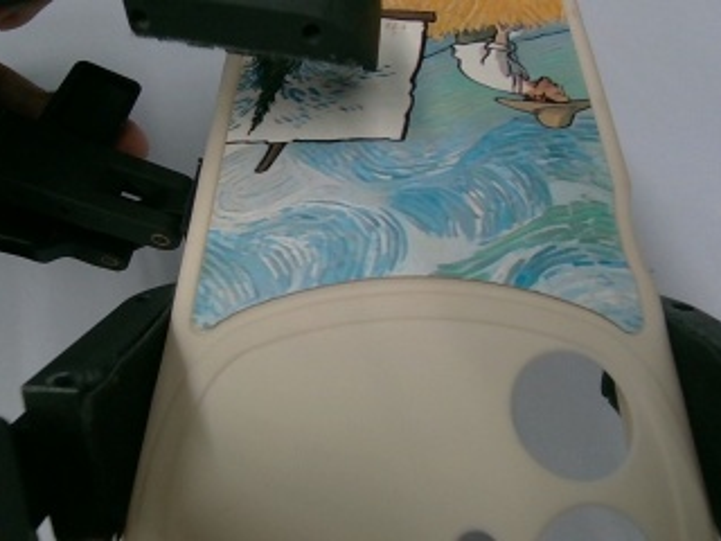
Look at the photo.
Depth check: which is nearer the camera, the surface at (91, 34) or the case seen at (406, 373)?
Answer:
The case seen at (406, 373) sits closer.
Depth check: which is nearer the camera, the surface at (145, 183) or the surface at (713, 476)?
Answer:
The surface at (713, 476) sits closer.
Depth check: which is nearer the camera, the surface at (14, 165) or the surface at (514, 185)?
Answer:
The surface at (514, 185) sits closer.
